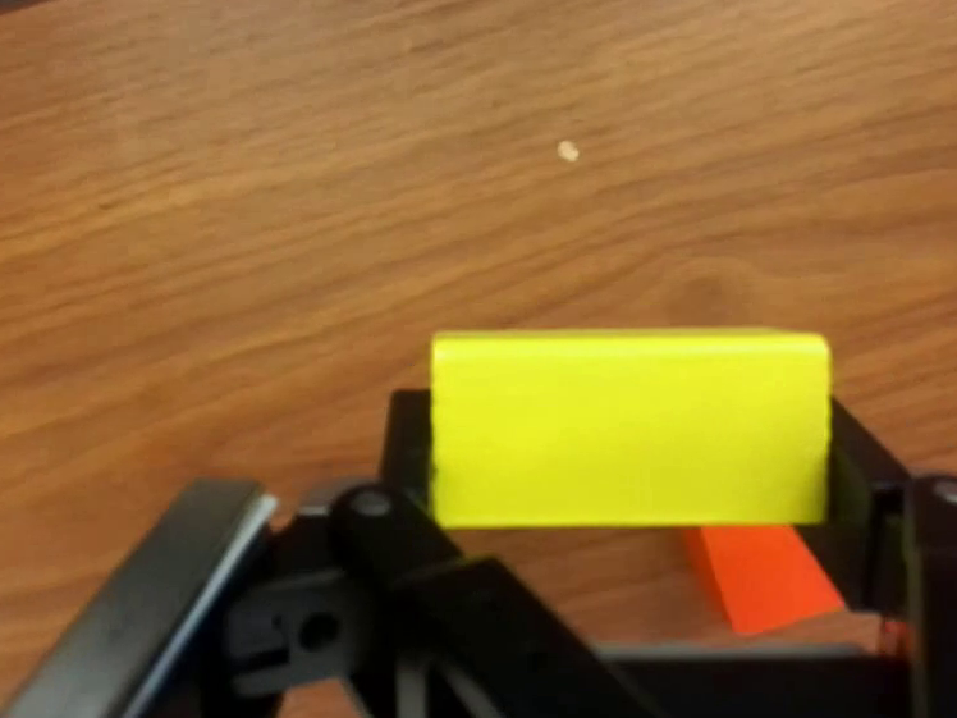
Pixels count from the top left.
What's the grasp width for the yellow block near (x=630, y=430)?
3.0 cm
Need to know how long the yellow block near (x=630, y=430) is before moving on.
6.1 cm
